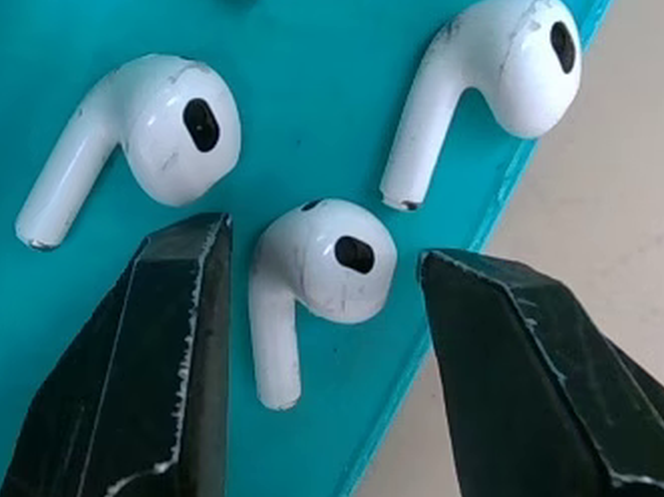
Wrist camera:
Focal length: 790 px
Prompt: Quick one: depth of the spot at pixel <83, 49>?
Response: 3.6 in

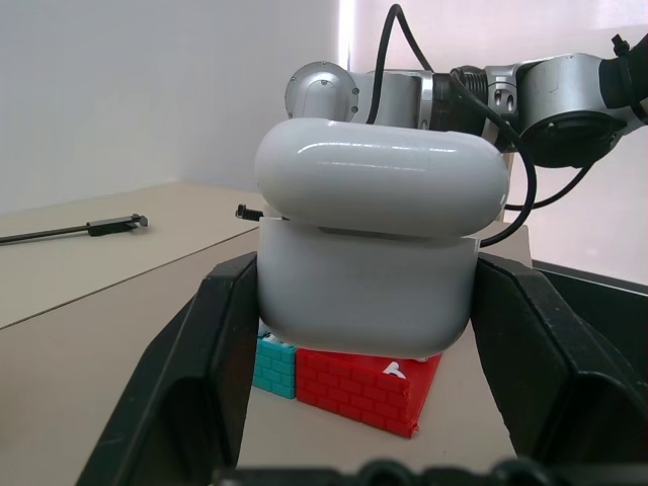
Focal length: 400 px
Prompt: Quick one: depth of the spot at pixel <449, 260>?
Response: 3.4 in

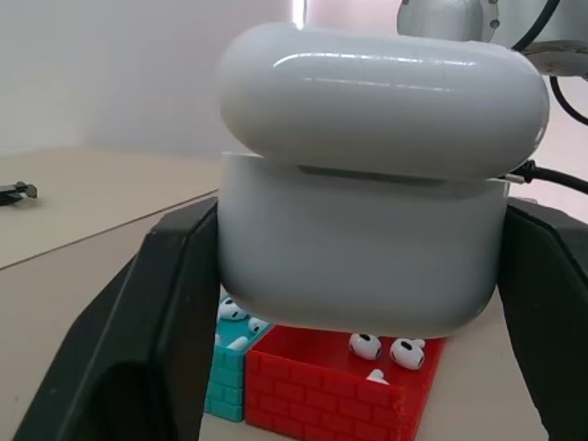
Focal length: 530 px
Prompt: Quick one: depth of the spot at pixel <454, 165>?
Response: 3.1 in

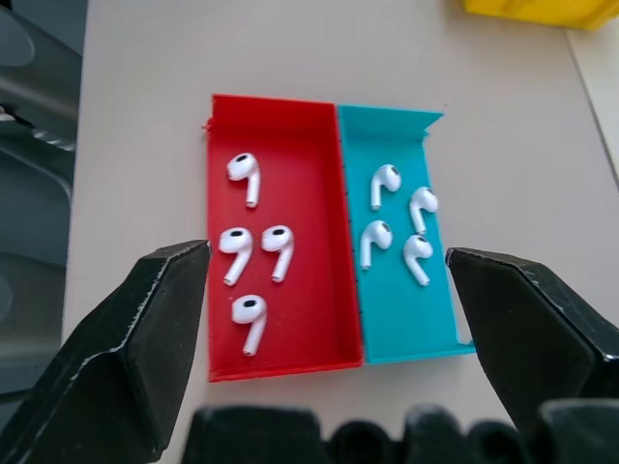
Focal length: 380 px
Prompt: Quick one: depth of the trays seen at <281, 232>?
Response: 8.6 in

